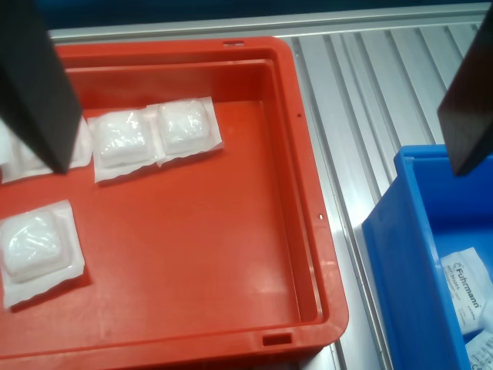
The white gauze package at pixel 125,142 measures 0.063 metres across.
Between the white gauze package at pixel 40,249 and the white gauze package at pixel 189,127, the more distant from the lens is the white gauze package at pixel 189,127.
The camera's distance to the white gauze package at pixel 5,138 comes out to 0.454 metres.
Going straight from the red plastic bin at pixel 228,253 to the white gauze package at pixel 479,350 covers 0.222 metres.
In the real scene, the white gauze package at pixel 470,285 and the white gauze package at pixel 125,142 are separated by 0.345 metres, point to point.
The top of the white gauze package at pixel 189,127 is 0.034 metres above the work surface.
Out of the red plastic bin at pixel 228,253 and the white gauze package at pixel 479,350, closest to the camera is the white gauze package.
